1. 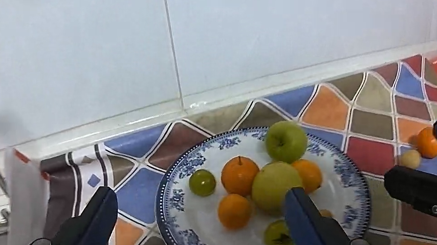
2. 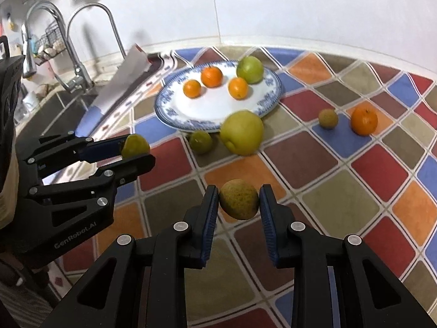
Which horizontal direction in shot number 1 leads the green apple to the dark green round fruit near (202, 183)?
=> left
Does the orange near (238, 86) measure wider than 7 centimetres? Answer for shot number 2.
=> Nope.
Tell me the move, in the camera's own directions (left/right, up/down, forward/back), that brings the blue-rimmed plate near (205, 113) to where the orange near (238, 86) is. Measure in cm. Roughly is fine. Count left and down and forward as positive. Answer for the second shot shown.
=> (-5, -4, +0)
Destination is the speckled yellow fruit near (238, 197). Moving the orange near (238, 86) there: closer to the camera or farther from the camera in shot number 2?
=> closer
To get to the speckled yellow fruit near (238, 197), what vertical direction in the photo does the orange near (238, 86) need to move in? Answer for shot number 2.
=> down
